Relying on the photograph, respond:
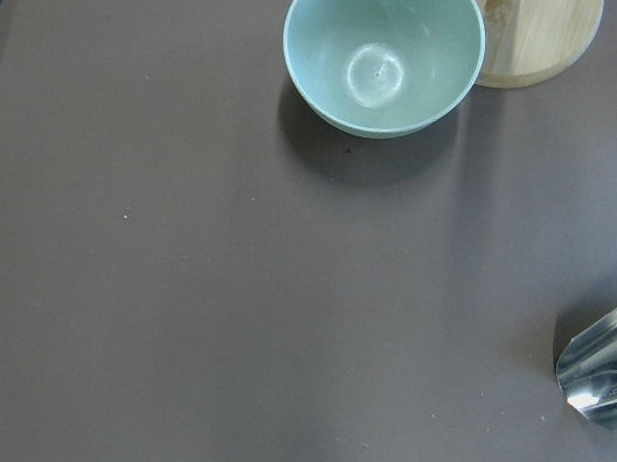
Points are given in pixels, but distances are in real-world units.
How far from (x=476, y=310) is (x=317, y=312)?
0.114 m

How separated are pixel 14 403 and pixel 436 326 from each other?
309mm

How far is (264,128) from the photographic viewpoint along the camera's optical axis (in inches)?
16.42

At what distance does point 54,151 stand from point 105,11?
12.2 centimetres

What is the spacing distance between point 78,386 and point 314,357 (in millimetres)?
172

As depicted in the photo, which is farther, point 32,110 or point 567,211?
point 32,110

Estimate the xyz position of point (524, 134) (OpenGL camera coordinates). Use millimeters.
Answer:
(162, 72, -406)

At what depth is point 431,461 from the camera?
36.8 cm

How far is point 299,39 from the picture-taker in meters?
0.382

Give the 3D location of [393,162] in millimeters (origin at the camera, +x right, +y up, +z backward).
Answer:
(64, 51, -407)

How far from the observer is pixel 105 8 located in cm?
44.2

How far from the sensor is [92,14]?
0.441 m

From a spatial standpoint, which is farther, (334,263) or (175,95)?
(175,95)

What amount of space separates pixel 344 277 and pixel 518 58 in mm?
209

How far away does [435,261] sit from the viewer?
393 mm

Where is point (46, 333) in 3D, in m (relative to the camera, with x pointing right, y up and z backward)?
(-0.193, -0.075, -0.396)

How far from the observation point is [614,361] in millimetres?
354

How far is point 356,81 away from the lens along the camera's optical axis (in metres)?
0.410

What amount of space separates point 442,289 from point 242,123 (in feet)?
0.643

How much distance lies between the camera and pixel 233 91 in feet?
1.390

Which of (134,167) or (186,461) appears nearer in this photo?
(186,461)
